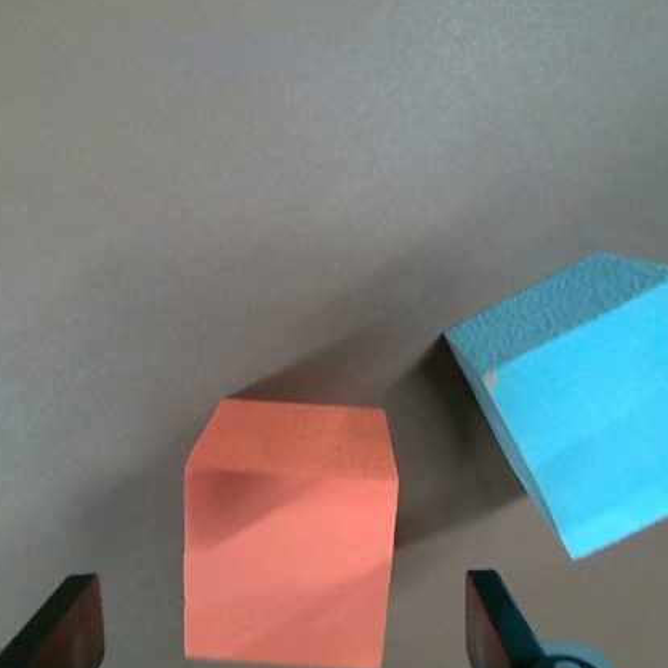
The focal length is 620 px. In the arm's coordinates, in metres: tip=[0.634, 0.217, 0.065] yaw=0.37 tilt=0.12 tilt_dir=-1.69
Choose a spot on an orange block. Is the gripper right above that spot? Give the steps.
Orange block: pixel (292, 551)
Going straight down, the gripper lands at: (288, 561)
Error right in the picture ≈ 0.001 m
Error up in the picture ≈ 0.003 m
Picture right, in the arm's axes = (cos(yaw), sin(yaw)) = (cos(0.37), sin(0.37)) = (0.932, 0.362)
Picture up, in the arm's axes = (-sin(yaw), cos(yaw)) = (-0.362, 0.932)
Move = error right × picture right + error up × picture up = 0.001 × (0.932, 0.362) + 0.003 × (-0.362, 0.932) = (0.000, 0.003) m
New position = tip + move = (0.634, 0.217) + (0.000, 0.003) = (0.634, 0.220) m
Distance to move = √(0.000² + 0.003²) = 0.003 m
Lined up (within 0.02 m)? 0.003 < 0.02, so yes
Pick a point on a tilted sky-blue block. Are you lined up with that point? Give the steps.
Tilted sky-blue block: pixel (611, 401)
Going straight down, the gripper lands at: (288, 561)
Error right in the picture ≈ 0.085 m
Error up in the picture ≈ 0.046 m
Picture right, in the arm's axes = (cos(yaw), sin(yaw)) = (cos(0.37), sin(0.37)) = (0.932, 0.362)
Picture up, in the arm's axes = (-sin(yaw), cos(yaw)) = (-0.362, 0.932)
Move = error right × picture right + error up × picture up = 0.085 × (0.932, 0.362) + 0.046 × (-0.362, 0.932) = (0.063, 0.074) m
New position = tip + move = (0.634, 0.217) + (0.063, 0.074) = (0.697, 0.291) m
Distance to move = √(0.063² + 0.074²) = 0.097 m
Lined up (within 0.02 m)? 0.097 ≥ 0.02, so no
